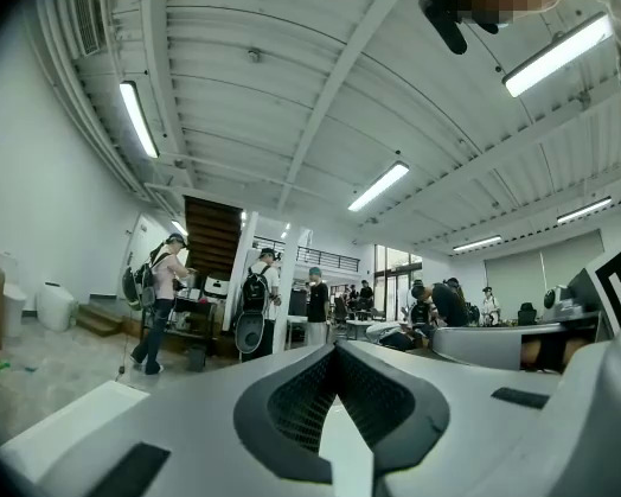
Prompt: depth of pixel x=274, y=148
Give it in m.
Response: Its depth is about 2.164 m.

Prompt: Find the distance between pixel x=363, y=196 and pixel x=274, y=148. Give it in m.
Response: Roughly 1.333 m in a straight line.

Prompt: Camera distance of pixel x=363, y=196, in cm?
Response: The camera is 228.4 cm from pixel x=363, y=196.

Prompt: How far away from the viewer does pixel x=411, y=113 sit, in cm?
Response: About 131.4 cm from the camera.

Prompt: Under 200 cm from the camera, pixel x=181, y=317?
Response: No

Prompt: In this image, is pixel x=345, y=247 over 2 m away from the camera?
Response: Yes

